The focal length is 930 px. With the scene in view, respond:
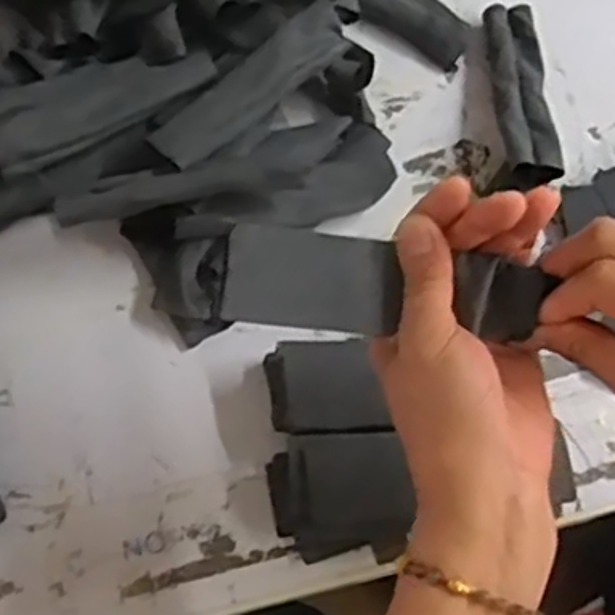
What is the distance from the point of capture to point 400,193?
632mm

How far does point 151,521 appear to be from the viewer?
0.54 m

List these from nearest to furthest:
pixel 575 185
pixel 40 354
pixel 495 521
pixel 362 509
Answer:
pixel 495 521, pixel 362 509, pixel 40 354, pixel 575 185

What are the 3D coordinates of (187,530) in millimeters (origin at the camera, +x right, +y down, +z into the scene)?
(-70, 130, 531)

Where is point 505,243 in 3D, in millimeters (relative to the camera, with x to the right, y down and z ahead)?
(84, -27, 403)

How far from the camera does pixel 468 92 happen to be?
677 millimetres

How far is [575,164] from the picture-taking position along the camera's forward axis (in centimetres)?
64.9

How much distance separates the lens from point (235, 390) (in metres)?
0.57

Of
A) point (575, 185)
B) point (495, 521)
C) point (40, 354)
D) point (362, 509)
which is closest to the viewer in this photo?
point (495, 521)

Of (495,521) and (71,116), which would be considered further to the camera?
(71,116)

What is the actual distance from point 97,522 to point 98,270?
0.532ft

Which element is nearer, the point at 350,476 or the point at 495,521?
the point at 495,521

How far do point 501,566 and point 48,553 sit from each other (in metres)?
0.28

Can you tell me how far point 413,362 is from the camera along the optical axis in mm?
381

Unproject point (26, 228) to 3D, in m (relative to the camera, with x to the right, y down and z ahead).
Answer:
(-0.181, -0.050, 0.601)

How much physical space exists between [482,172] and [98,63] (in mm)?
271

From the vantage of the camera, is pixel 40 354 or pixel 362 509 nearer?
pixel 362 509

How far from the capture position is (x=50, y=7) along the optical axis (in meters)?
0.66

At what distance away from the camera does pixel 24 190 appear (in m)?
0.57

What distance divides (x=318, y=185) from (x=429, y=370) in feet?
0.83

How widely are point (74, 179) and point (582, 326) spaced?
0.34m

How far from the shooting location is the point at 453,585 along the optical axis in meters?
0.36

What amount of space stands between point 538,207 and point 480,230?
0.98 inches
